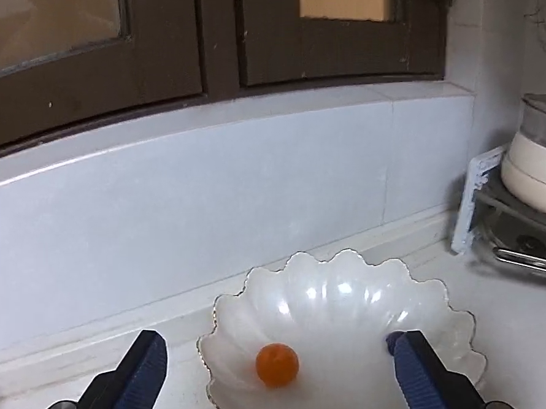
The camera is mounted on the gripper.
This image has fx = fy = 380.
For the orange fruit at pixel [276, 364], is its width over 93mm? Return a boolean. False
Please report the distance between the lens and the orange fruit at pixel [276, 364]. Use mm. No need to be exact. 369
